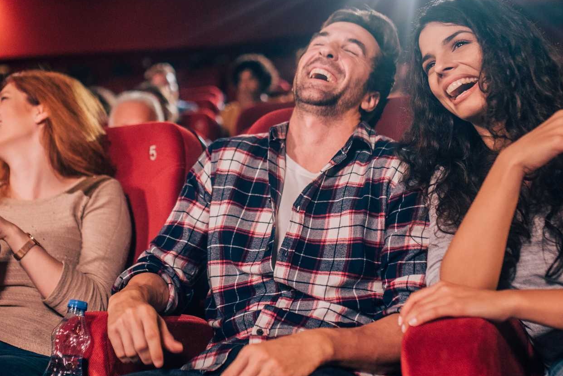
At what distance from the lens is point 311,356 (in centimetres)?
103

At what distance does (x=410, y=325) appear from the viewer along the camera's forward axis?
983 mm

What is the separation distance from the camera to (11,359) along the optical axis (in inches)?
49.9

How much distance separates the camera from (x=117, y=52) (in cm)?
853

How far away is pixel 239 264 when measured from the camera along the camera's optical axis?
1.29 metres

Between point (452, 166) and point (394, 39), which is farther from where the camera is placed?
point (394, 39)

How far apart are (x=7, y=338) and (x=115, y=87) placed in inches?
271

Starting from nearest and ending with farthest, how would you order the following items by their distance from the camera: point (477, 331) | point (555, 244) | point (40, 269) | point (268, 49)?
point (477, 331) → point (555, 244) → point (40, 269) → point (268, 49)

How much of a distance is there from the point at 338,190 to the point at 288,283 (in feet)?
0.60

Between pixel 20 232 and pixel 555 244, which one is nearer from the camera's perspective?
pixel 555 244

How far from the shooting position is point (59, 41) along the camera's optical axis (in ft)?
28.2

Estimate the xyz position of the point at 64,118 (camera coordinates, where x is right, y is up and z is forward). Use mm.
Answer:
(-488, 156, 1637)

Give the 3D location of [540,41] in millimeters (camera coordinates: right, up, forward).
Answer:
(429, 245, 1251)

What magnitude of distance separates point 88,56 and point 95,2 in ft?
2.17

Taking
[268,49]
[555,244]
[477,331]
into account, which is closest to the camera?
[477,331]

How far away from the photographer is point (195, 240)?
1.35m

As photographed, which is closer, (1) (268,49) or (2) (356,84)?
(2) (356,84)

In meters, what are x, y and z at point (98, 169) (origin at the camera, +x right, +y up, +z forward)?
(-0.41, 0.04, 1.64)

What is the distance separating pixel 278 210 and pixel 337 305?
22 cm

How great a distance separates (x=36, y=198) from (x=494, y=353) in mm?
1038

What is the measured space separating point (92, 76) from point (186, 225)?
7061 millimetres

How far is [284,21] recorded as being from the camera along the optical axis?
8.31 meters

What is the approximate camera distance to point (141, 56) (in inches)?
335
